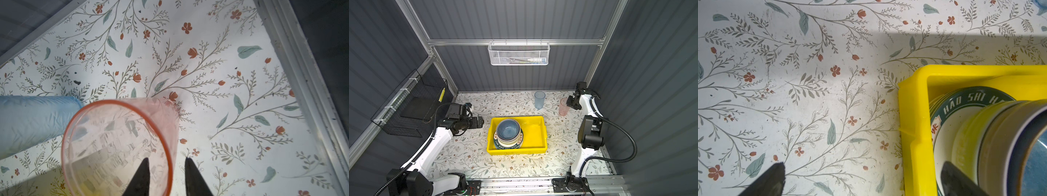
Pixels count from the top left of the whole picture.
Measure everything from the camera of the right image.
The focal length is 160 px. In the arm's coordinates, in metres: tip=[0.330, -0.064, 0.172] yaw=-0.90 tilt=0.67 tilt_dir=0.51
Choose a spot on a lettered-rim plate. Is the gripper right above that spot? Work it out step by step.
Lettered-rim plate: pixel (967, 99)
Where the gripper would land: (845, 135)
Offset right in the picture ≈ 0.177 m
Offset up in the picture ≈ 0.049 m
Picture right, in the arm's axes = (cos(yaw), sin(yaw)) = (cos(-0.90), sin(-0.90)) = (0.622, -0.783)
Picture up, in the arm's axes = (-sin(yaw), cos(yaw)) = (0.783, 0.622)
Move = offset right · picture right + offset up · picture up = 0.177 · (0.622, -0.783) + 0.049 · (0.783, 0.622) = (0.148, -0.108) m
New position = tip + move = (0.330, -0.064) + (0.148, -0.108) = (0.478, -0.172) m
Length of the move = √(0.148² + (-0.108)²) = 0.183 m
Lined up (within 0.02 m)? 0.183 ≥ 0.02, so no
